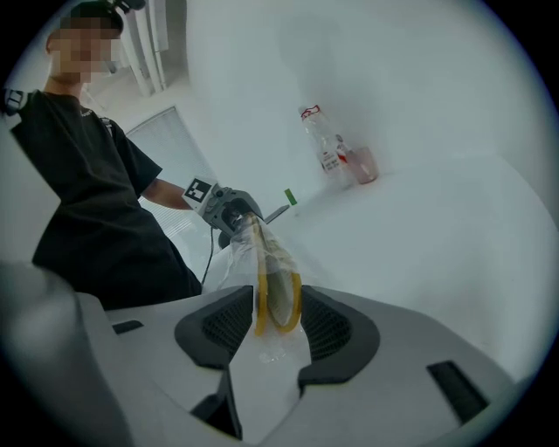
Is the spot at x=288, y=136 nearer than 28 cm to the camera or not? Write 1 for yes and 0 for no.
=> 0
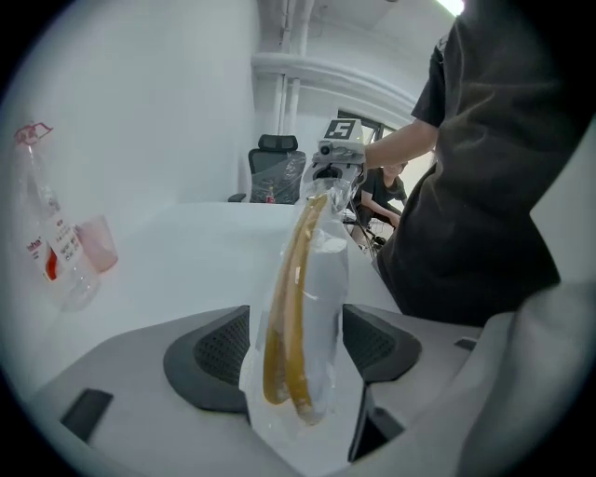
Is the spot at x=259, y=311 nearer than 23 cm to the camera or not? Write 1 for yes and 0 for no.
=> 1
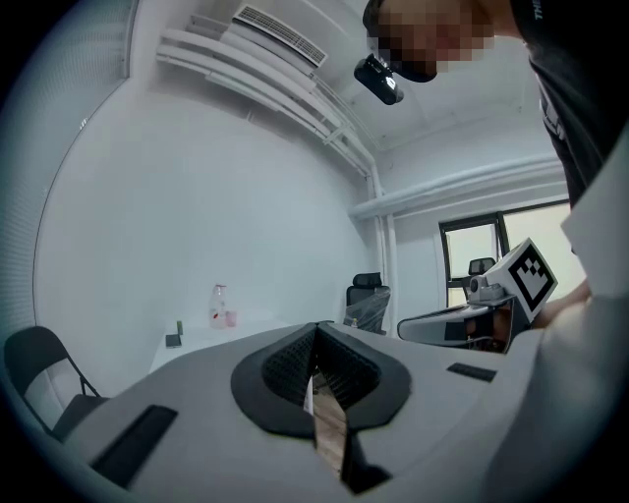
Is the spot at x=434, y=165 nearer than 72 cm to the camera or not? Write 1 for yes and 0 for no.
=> 0
